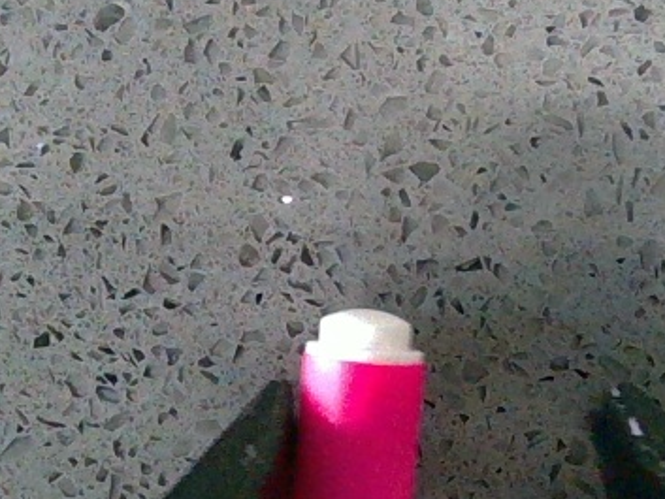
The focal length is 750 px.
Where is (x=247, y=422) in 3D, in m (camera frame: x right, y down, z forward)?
(-0.010, 0.021, 0.092)

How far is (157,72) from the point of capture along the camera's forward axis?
110 mm

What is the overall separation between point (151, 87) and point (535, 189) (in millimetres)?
57

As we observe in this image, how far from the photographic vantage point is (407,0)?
0.11m

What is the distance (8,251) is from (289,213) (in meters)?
0.04

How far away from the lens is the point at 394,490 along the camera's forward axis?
0.291 ft

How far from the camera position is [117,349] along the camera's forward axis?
0.11 metres

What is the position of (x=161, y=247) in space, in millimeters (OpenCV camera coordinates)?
(-24, 0, 109)

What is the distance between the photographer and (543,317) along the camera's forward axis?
3.99 inches

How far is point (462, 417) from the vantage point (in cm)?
10.2

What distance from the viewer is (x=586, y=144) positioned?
0.334 feet

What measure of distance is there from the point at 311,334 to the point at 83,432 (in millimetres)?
36

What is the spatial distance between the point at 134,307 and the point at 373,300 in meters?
0.03

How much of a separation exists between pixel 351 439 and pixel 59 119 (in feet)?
0.21

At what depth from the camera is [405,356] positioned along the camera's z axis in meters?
0.09

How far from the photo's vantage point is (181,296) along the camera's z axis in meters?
0.11

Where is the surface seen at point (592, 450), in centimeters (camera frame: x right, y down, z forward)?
(3.5, 2.7, 10.0)

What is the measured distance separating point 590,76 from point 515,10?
1.4 centimetres
